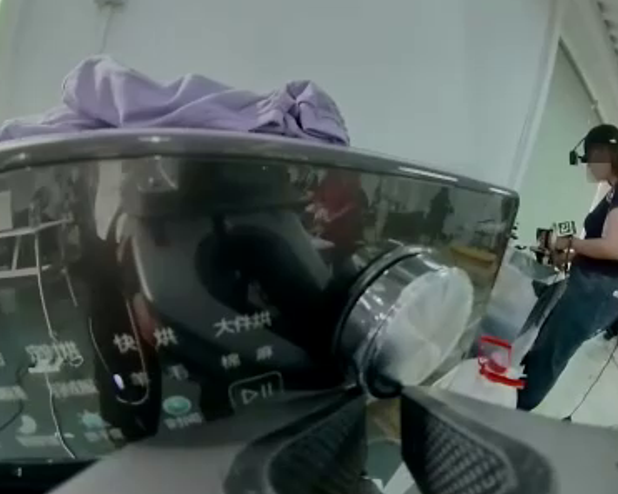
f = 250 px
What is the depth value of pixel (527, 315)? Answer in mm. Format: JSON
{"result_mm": 819}
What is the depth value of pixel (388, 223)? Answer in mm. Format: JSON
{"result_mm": 93}
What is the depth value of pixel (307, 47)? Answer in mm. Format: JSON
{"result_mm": 664}
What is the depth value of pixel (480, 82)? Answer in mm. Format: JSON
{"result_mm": 868}
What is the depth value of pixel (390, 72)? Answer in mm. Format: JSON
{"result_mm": 761}
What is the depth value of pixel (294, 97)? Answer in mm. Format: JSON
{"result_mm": 314}
